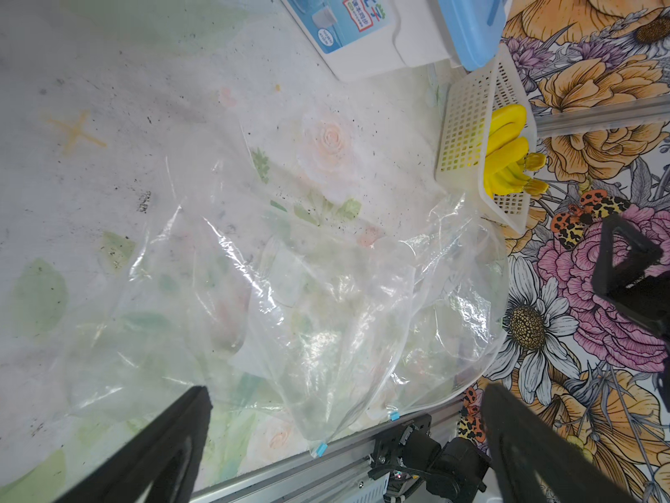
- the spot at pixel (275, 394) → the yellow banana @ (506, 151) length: 564 mm
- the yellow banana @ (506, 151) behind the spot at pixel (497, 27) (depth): 290 mm
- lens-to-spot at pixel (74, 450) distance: 221 mm
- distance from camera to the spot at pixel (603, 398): 592 mm
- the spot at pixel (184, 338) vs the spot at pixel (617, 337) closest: The spot at pixel (184, 338)
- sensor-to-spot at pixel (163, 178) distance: 239 mm
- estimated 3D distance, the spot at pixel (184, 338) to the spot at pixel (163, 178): 132 mm
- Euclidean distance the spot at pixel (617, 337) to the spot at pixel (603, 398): 129 mm
